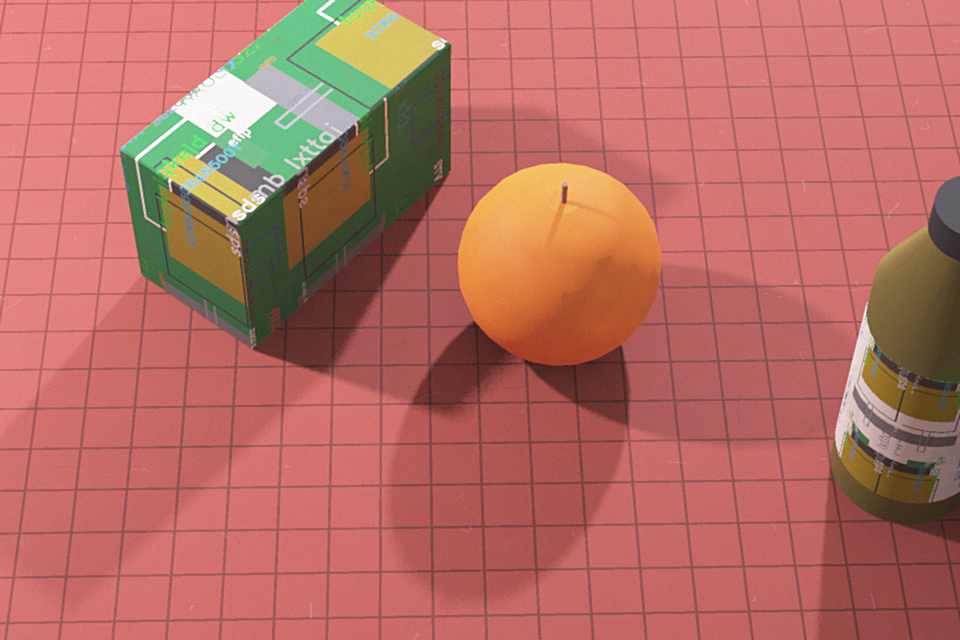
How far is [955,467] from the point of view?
800 millimetres

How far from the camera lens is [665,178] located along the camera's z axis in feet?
3.085

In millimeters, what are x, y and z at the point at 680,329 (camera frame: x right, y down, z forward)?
(85, 4, 886)

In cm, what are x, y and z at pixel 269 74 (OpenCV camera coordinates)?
(-8.7, -10.1, 86.6)

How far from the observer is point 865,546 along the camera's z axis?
82.0cm

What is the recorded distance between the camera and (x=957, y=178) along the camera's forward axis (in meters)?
0.731

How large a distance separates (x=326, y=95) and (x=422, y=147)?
63 millimetres

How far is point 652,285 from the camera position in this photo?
2.760 ft

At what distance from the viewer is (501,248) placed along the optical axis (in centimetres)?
82.5

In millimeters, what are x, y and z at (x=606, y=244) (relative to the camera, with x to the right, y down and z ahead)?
(49, -30, 822)

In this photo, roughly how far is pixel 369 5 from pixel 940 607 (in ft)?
1.123

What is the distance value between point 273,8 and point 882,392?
1.251ft

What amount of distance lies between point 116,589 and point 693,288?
276mm

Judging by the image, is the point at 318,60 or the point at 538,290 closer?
the point at 538,290

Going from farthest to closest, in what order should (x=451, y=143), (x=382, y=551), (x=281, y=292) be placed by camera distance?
(x=451, y=143), (x=281, y=292), (x=382, y=551)

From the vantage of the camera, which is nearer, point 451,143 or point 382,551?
point 382,551

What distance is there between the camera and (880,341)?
0.762 meters

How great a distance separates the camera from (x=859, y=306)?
89.6cm

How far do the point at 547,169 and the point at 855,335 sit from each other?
15.3 cm

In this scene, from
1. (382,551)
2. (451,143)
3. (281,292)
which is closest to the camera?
(382,551)

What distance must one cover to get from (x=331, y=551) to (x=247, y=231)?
0.129m

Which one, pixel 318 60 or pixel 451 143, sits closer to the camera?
pixel 318 60

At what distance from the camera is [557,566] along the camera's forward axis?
0.812 m
